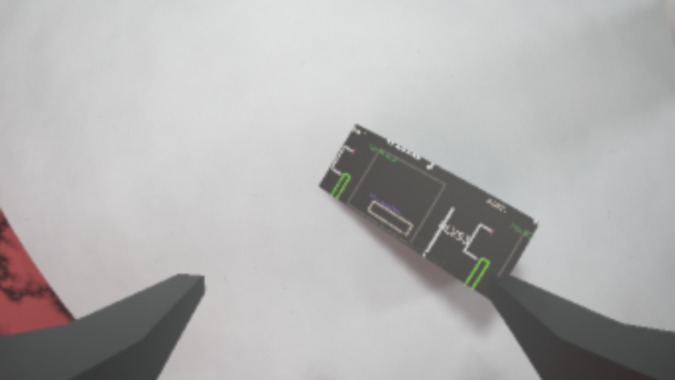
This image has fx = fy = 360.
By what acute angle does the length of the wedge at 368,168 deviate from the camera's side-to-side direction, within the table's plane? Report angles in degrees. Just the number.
31
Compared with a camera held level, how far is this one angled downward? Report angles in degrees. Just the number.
84
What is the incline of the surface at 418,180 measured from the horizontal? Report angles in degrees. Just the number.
25
